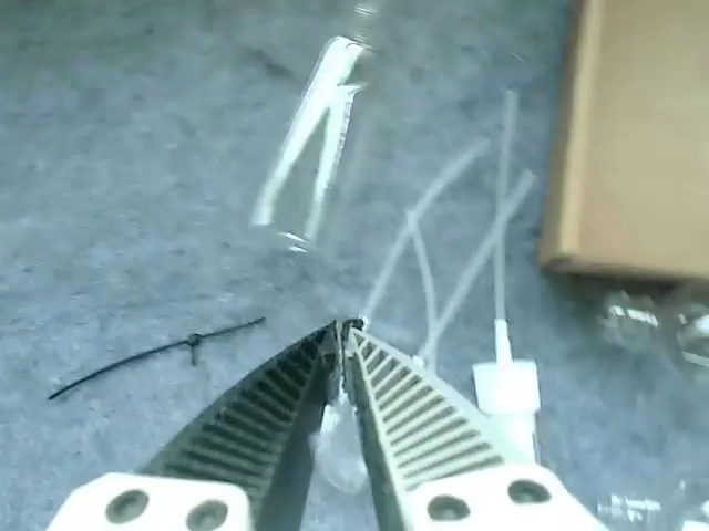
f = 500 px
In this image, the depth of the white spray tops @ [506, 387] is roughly 177 millimeters.
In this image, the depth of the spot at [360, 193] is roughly 213 millimeters.
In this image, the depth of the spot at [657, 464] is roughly 179 millimeters.
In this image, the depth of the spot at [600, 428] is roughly 184 millimeters.
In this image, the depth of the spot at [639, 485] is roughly 180 millimeters.
